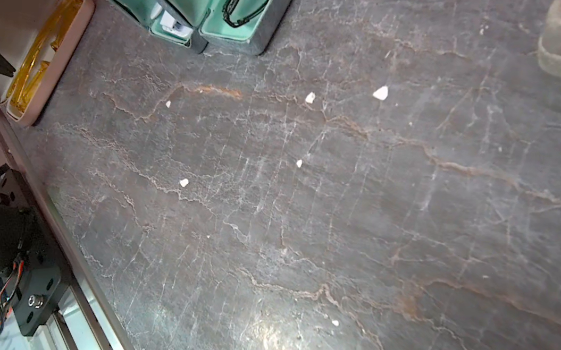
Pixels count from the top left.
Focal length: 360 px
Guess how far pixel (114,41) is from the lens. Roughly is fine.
42 centimetres

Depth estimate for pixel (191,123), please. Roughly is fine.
30 centimetres

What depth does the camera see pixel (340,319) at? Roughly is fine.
19 centimetres

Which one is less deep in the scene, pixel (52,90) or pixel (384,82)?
pixel (384,82)

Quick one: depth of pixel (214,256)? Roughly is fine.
25 centimetres

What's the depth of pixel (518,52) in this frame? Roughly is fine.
19 centimetres

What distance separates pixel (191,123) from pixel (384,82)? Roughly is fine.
16 centimetres

